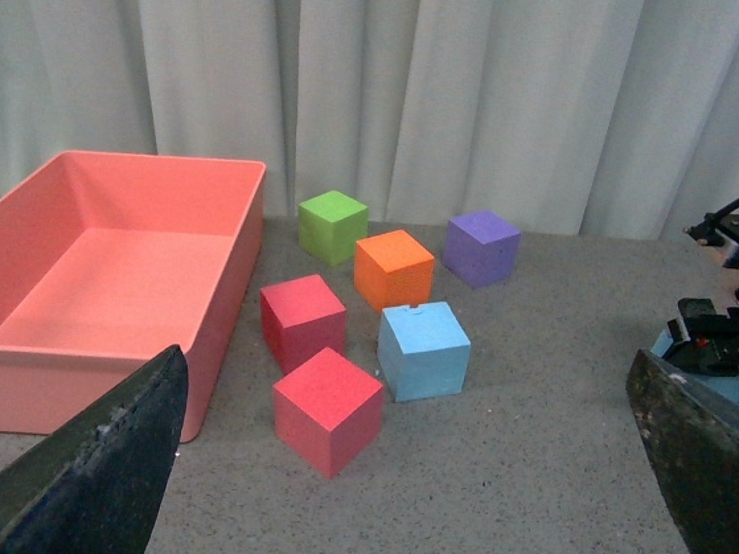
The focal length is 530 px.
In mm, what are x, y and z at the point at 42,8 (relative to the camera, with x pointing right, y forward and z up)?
(-363, 567, 299)

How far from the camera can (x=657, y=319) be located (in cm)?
59.2

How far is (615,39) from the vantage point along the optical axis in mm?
583

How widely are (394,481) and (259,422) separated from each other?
12.0cm

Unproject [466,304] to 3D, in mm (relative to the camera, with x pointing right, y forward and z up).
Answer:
(107, 590, -31)

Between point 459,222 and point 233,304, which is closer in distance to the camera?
point 233,304

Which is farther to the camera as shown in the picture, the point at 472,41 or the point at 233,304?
the point at 472,41

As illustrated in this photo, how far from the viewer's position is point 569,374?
0.507 meters

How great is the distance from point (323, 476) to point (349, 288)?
0.244 meters

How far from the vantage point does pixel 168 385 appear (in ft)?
0.289

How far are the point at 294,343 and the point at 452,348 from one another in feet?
0.444

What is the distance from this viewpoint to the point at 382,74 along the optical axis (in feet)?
2.076

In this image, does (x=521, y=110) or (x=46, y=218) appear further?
(x=521, y=110)

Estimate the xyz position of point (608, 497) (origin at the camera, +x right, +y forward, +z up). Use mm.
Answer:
(180, 401, -166)

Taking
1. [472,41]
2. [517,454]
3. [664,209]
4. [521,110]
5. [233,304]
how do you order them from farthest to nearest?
[664,209] > [521,110] > [472,41] > [233,304] > [517,454]

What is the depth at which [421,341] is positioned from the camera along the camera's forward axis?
1.442ft

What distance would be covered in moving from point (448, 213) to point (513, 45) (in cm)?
22.0

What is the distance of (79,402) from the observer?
0.374 m

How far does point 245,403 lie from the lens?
448mm

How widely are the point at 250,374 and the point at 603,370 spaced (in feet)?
1.104

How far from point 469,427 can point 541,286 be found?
0.815 feet

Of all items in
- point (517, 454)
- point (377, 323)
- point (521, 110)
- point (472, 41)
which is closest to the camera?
point (517, 454)

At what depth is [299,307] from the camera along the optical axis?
0.466m
